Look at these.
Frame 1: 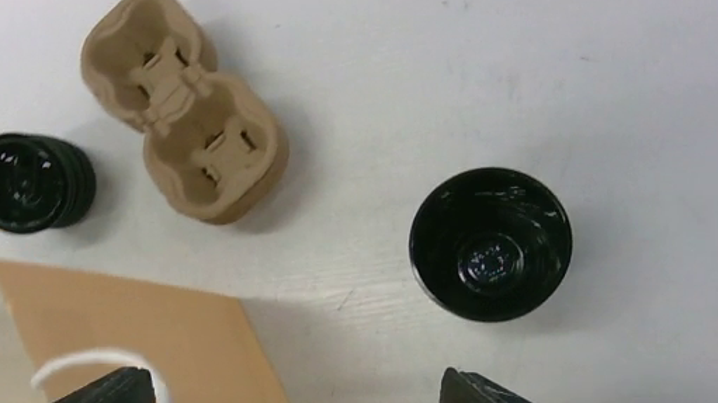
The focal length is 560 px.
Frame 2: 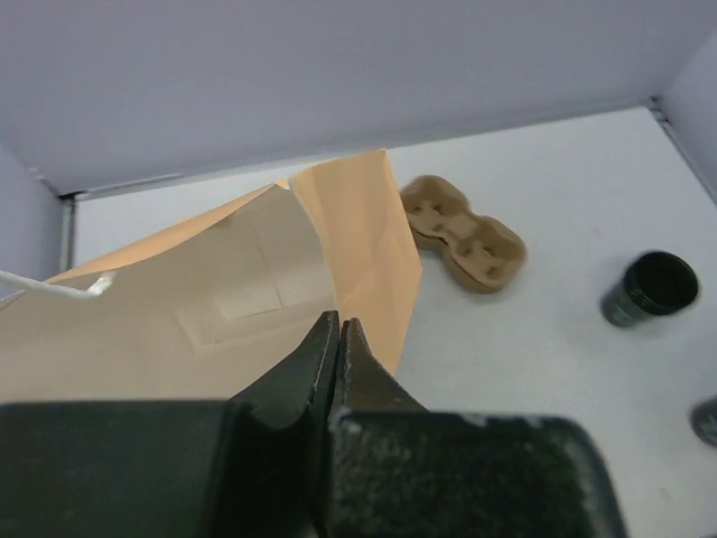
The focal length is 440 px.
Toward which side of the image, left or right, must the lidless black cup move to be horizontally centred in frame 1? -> left
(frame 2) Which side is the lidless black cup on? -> right
